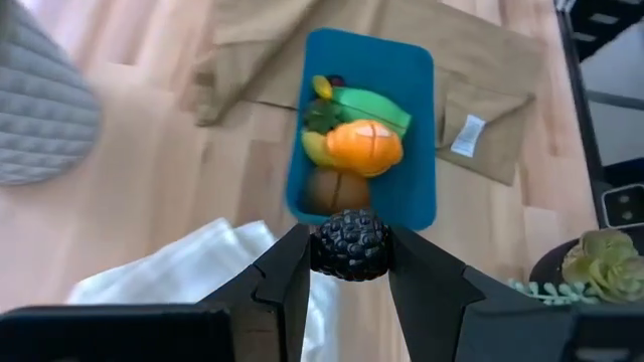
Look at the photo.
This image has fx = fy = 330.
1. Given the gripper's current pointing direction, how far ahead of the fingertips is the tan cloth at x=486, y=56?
About 14.2 inches.
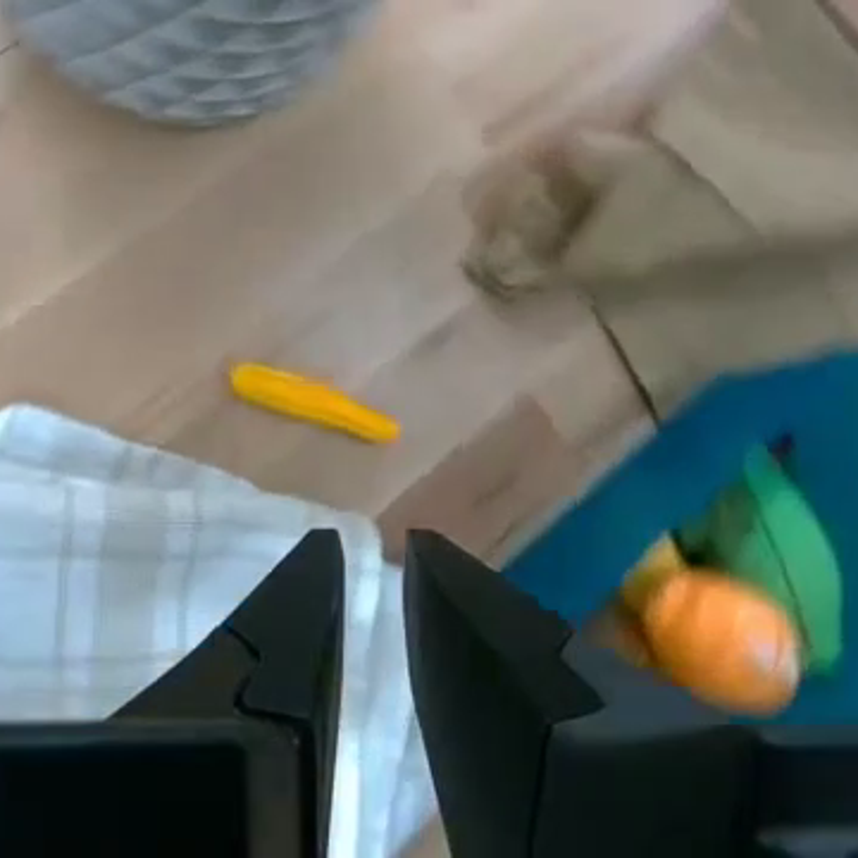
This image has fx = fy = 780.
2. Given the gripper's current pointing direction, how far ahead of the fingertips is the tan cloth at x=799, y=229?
About 9.9 inches.
